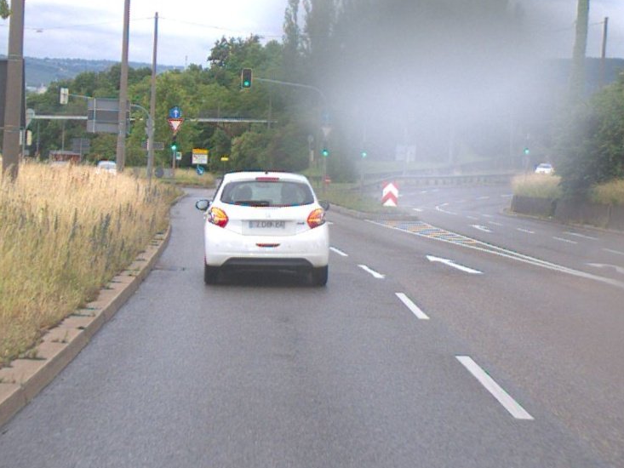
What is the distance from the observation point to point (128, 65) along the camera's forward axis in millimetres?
64749

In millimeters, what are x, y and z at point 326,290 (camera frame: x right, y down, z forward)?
(180, 694, 17930)

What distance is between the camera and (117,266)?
18.1 m

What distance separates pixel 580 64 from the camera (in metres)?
67.5

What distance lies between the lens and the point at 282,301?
53.9ft

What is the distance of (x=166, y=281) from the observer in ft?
62.1

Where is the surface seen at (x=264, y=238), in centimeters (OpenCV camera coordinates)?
(-60, 5, 1745)

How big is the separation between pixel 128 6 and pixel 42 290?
52.5 metres

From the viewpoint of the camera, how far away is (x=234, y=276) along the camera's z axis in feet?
58.9

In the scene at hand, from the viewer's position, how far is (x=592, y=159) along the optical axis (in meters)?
54.5

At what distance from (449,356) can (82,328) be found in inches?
126

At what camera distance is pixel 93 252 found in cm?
1741

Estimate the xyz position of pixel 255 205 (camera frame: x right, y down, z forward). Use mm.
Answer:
(-715, -352, 17522)

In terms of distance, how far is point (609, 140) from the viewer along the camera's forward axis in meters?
54.6
